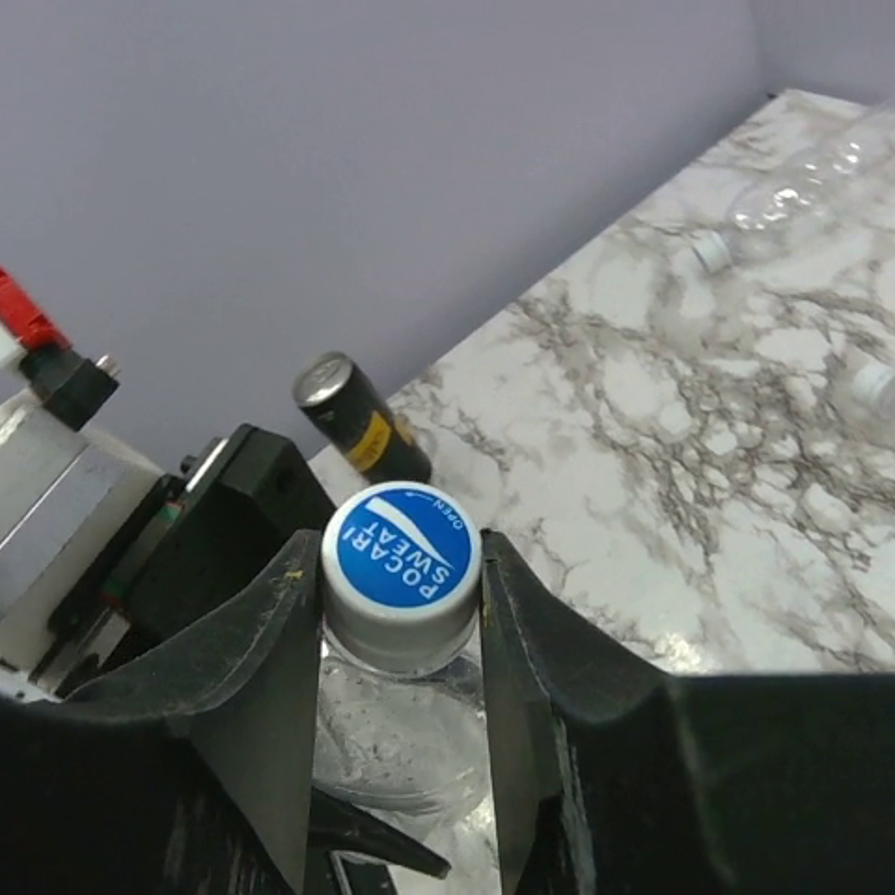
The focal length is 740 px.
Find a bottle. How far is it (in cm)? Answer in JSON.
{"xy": [793, 204], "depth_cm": 60.1}
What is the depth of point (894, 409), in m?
0.46
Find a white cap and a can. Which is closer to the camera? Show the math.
White cap: at (399, 541), depth ≈ 13.3 cm
Can: at (338, 396), depth ≈ 55.1 cm
Comparison: 13.3 < 55.1
Closer: white cap
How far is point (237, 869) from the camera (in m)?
0.08
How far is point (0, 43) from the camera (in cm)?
49.9
